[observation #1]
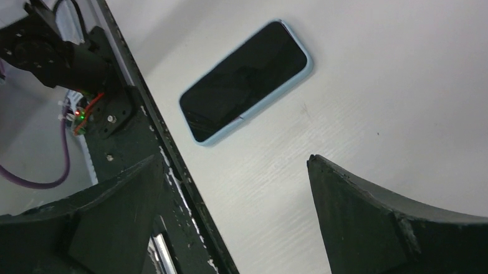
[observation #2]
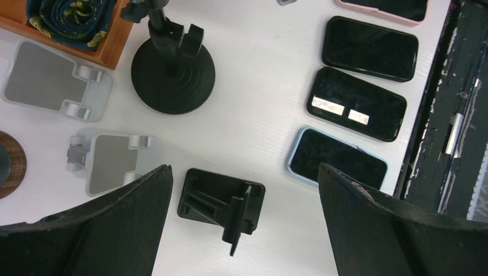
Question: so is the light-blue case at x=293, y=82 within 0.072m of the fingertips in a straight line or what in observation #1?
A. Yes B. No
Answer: B.

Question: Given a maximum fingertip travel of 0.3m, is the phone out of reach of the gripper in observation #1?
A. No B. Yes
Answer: A.

